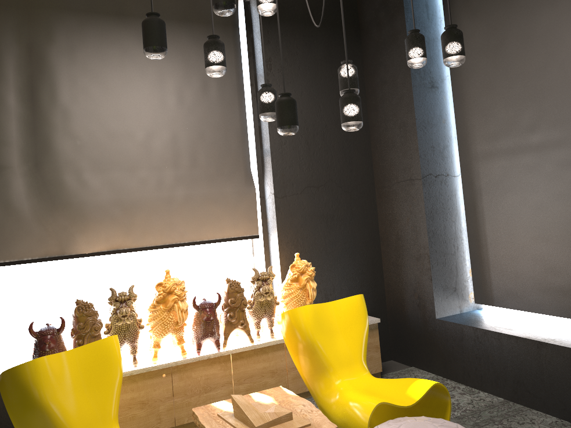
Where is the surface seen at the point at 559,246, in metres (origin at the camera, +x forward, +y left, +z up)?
(3.84, -2.03, -0.24)

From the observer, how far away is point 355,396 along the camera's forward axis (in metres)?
3.11

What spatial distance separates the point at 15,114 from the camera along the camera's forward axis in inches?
153

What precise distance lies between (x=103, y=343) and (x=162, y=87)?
2.31m

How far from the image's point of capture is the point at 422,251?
456cm

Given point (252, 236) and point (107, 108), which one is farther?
point (252, 236)

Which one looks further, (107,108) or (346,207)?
(346,207)

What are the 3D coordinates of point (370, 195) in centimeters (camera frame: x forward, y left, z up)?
(506, -84, 18)

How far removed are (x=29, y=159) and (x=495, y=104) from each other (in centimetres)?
376

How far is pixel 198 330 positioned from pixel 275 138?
5.95 feet

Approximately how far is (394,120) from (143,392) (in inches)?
122

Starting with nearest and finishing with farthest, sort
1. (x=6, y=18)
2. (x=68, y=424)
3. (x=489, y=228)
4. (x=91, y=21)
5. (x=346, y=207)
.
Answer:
(x=68, y=424), (x=6, y=18), (x=91, y=21), (x=489, y=228), (x=346, y=207)

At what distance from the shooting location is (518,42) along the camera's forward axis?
3962mm

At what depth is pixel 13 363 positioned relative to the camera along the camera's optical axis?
395 cm

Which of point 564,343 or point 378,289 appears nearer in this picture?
point 564,343

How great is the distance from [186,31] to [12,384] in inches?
124

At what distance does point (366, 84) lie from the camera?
5.06 metres

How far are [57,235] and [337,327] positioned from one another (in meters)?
2.26

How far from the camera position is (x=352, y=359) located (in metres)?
3.55

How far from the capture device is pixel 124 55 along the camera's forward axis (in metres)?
4.26

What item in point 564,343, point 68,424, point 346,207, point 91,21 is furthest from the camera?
point 346,207

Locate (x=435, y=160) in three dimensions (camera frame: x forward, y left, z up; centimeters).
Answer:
(455, -133, 47)

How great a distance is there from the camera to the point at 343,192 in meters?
4.92
